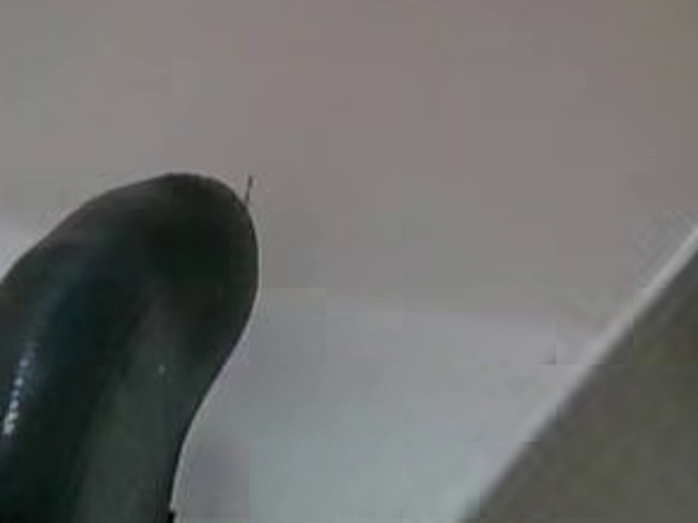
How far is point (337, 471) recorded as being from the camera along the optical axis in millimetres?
100

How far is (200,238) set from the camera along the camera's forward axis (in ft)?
0.289

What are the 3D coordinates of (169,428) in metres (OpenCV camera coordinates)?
(-0.015, 0.013, 0.083)

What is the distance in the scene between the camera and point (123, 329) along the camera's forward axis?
0.238 feet

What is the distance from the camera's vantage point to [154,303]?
0.079 meters

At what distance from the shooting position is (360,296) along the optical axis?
10.9cm

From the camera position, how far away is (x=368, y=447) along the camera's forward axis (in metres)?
0.100

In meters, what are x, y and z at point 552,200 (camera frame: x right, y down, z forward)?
(0.025, -0.008, 0.119)

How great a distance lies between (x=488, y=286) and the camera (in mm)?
108

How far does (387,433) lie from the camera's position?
10.0cm

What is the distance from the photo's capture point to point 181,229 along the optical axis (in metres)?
0.086

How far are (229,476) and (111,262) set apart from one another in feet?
0.120

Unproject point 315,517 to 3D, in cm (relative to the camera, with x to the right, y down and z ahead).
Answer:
(-0.3, 2.5, 9.8)
